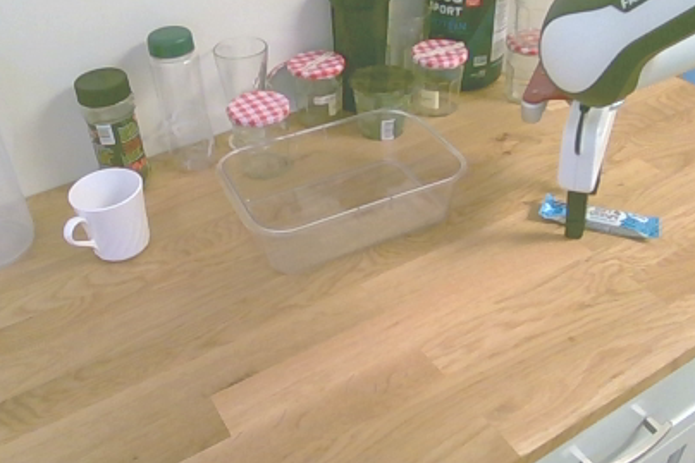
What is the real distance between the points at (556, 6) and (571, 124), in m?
0.142
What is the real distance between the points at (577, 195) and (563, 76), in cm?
21.6
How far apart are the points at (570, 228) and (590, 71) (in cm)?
28.5
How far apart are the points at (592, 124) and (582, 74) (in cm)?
12.5
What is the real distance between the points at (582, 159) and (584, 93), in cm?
12.7
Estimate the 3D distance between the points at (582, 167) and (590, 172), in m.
0.010
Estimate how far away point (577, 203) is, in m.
0.739
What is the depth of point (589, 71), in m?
0.531
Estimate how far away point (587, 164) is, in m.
0.658
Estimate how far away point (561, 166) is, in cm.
67.2
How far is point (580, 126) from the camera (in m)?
0.635
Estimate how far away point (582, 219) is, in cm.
75.3
